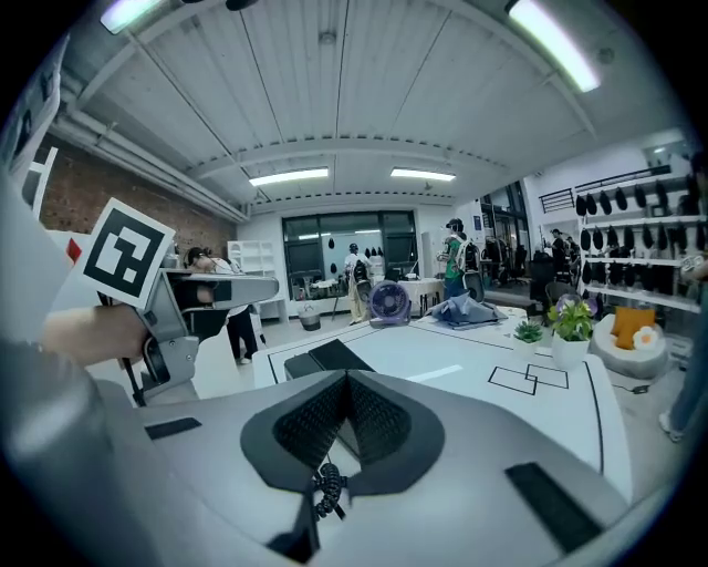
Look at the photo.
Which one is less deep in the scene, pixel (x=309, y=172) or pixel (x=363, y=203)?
pixel (x=309, y=172)
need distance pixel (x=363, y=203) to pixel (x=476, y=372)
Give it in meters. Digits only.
4.27
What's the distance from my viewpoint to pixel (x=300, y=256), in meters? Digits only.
4.08
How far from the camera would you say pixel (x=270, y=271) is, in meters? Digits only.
3.53
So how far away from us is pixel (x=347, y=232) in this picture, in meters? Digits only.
4.19
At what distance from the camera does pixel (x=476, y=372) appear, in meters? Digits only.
0.29
